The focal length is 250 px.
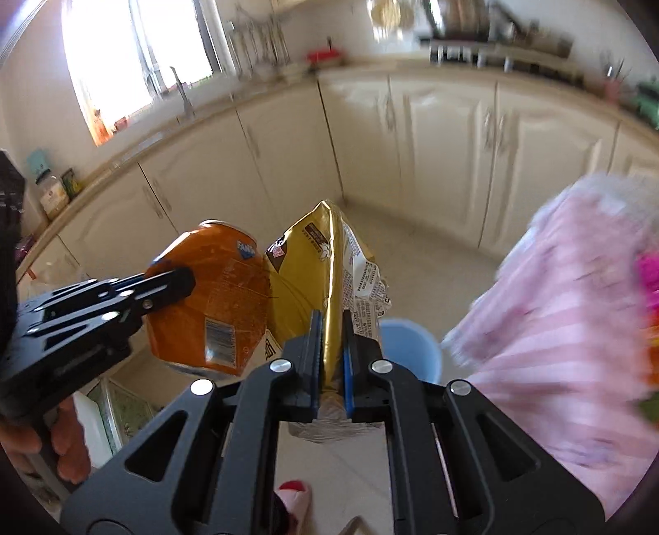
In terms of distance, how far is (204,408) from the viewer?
0.055 meters

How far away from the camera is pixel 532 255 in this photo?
199mm

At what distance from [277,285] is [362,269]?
5.6 cm

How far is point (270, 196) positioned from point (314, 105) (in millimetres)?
488

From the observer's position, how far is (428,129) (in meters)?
0.797

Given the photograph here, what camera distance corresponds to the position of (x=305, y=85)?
3.207 ft

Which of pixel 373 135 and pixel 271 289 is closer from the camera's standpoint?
pixel 271 289

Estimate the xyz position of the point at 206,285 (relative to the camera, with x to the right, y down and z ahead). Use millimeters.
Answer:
(-77, 19, 144)

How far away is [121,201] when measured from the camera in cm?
66.1

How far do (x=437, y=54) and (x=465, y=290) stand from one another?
0.984 metres

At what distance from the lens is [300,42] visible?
4.298ft

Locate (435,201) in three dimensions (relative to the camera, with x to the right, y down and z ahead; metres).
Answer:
(0.437, -0.217, 0.986)

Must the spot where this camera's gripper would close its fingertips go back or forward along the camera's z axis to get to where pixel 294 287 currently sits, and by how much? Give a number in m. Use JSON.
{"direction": "forward", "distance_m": 0.027}

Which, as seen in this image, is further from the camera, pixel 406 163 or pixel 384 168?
pixel 384 168

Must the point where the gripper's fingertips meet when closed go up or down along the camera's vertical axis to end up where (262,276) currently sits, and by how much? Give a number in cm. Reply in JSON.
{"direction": "up", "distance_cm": 2.2}

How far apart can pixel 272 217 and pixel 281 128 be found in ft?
1.370

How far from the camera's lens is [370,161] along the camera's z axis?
112.9cm

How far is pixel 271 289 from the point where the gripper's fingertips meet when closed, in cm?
5.4

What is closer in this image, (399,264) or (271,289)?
(271,289)

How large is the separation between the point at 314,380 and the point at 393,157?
3.511ft

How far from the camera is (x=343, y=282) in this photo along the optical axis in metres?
0.135

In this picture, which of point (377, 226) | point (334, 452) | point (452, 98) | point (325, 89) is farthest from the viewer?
point (377, 226)

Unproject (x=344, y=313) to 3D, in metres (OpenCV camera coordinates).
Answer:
(0.007, 0.028, 0.119)

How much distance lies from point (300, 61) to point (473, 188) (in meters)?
1.450

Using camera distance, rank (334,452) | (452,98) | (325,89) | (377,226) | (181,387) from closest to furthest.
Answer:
(334,452)
(452,98)
(181,387)
(325,89)
(377,226)

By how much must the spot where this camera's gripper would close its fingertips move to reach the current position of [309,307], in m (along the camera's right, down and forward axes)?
(-0.014, -0.005, 0.018)

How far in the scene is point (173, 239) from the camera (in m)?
0.870
